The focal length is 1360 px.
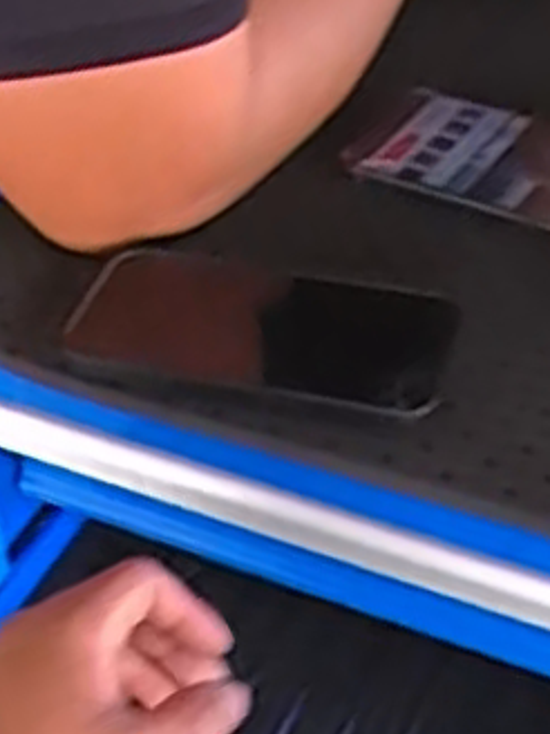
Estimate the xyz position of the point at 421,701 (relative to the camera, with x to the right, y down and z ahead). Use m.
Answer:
(0.066, 0.151, 0.610)

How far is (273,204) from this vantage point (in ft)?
2.11

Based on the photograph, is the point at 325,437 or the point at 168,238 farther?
the point at 168,238

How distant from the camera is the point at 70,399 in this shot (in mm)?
547

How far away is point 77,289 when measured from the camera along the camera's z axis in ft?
1.89

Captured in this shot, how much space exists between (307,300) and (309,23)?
5.10 inches

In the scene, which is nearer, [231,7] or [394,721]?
[231,7]

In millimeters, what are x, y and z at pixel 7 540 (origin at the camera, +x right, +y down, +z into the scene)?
(-133, 86, 667)

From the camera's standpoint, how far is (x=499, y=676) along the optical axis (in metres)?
0.62

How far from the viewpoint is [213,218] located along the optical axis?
0.63 m

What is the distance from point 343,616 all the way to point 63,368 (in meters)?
0.20

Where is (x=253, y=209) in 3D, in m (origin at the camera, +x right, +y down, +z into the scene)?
(-0.010, -0.072, 0.638)

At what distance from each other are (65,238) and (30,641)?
18.6 centimetres

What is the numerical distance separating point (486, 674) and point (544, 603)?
100 mm

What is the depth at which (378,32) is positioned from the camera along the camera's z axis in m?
0.70

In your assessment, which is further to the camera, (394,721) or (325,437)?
(394,721)

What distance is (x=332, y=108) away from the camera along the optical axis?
0.66 meters

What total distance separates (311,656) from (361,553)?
0.329 feet

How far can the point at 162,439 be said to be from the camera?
0.55 m

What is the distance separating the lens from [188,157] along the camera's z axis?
0.56 m

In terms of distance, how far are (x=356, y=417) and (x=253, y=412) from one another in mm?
38
